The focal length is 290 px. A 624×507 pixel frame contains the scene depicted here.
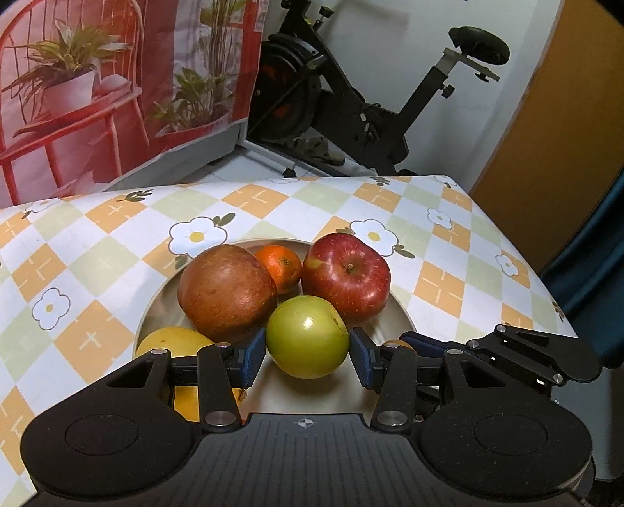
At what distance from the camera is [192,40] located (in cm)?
62.5

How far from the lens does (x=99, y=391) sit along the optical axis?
60 mm

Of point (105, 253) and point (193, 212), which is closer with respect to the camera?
point (105, 253)

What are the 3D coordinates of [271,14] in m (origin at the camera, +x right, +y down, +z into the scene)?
(-0.138, -1.001, 0.844)

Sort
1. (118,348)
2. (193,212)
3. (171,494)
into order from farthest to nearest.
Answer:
(193,212) > (118,348) > (171,494)

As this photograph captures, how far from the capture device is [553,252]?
23.19 inches

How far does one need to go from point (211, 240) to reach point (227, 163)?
1031 mm

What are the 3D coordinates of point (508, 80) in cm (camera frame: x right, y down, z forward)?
(81.0, -73.3, 77.8)

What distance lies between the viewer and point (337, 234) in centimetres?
20.4

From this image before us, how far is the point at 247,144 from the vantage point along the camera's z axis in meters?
1.177

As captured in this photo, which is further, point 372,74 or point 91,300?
point 372,74

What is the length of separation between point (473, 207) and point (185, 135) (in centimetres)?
88.3

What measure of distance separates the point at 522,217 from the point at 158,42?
1.070 meters

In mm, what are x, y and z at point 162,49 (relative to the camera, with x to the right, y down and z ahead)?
(-395, -588, 563)

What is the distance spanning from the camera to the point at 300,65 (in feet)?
3.003

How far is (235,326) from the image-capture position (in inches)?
6.39

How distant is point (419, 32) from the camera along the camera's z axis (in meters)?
0.839

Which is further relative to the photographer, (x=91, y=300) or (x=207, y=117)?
(x=207, y=117)

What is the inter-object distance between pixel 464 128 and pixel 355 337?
1.254 meters

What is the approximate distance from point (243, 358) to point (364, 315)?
0.338 ft

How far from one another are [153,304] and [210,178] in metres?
1.029

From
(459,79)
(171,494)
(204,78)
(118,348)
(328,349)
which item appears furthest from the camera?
(459,79)

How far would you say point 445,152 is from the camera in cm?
112.5
